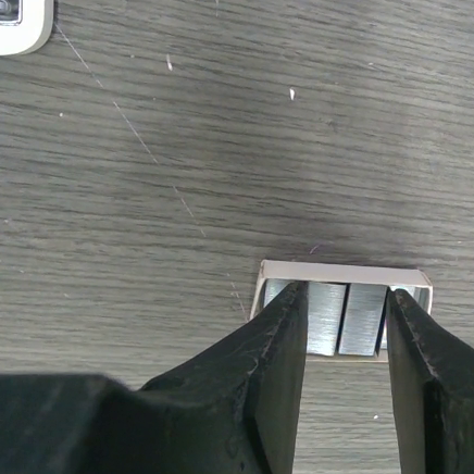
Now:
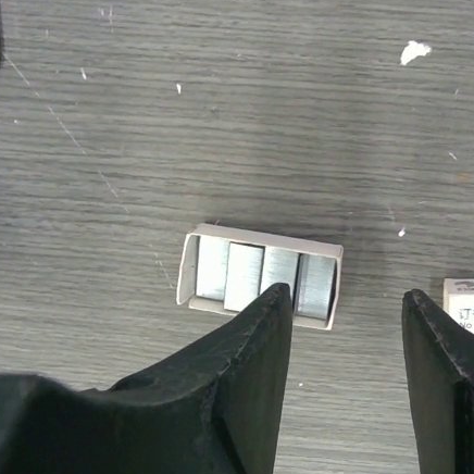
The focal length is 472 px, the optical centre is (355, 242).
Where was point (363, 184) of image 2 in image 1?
out of view
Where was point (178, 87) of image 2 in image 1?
[291, 92]
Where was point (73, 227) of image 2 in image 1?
[127, 252]
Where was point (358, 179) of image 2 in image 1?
[472, 209]
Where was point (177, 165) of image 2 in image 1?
[276, 183]
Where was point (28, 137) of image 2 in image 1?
[77, 137]
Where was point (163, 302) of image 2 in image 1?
hidden
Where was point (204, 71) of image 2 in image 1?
[327, 77]
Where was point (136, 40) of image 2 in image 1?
[247, 30]
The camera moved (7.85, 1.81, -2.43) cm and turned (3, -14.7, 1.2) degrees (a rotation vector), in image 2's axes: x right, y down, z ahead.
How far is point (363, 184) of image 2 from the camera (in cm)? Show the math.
Match in image 1: out of view, so can't triangulate
Depth by eye ~ 17.1 cm
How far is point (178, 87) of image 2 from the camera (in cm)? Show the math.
Match in image 1: (291, 92)
Lens distortion: small
Corrected for the turn = (291, 92) rotated by (-3, 14.7, -1.2) degrees = (410, 119)
Shift in x = 410 - 178 = 232 px
Pixels from centre = 410 - 355 = 55 px
Depth = (focal length * move right - pixels from centre * move ahead) / shift = (472 * 7.85 - 55 * (-2.43)) / 232 = (3705.2 - (-133.65)) / 232 = 3838.85 / 232 = 16.5 cm
